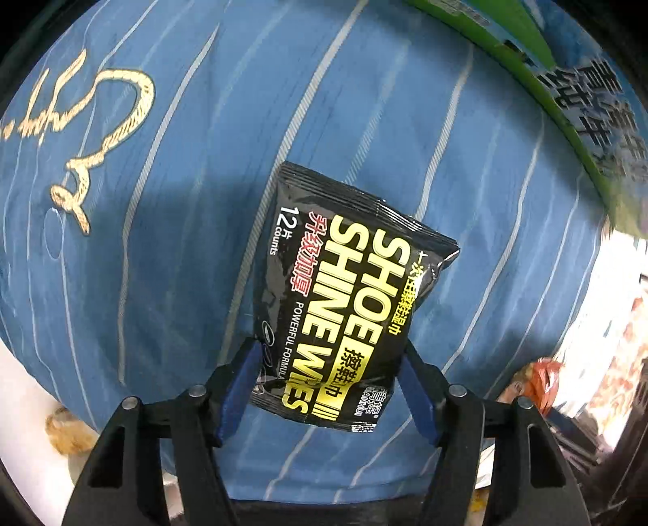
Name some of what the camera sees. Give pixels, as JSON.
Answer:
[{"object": "black wipes pack", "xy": [344, 295]}, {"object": "green carton", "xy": [567, 81]}, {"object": "blue striped pillow", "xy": [182, 242]}]

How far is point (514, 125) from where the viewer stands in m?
0.145

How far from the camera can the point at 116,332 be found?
0.153m

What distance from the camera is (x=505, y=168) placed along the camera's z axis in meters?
0.160

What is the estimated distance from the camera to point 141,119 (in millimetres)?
108

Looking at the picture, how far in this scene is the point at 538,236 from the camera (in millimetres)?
178

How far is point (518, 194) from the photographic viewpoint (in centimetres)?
16.7

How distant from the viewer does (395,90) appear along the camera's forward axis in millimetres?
131
